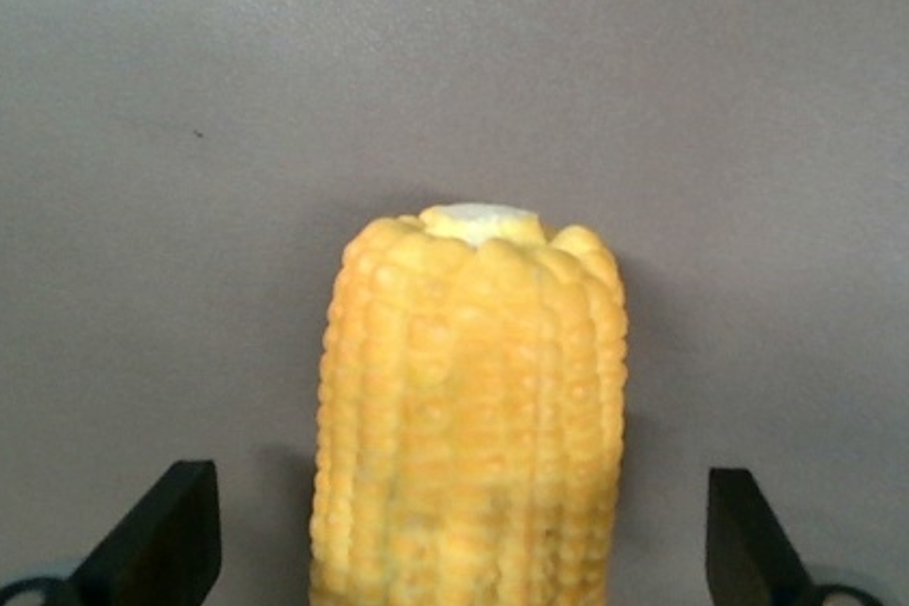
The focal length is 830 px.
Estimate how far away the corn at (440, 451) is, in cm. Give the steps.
Real size ≈ 4.9 cm
Opposite edges: (319, 447), (619, 458)
Size in pixels = √((619 - 319)² + (458 - 447)²) = 300 px
Distance from the camera = focal length · real size / size in pixels = 830 · 4.9 / 300 = 13.6 cm
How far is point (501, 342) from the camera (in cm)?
12.6
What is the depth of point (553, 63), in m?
0.16
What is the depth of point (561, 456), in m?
0.13
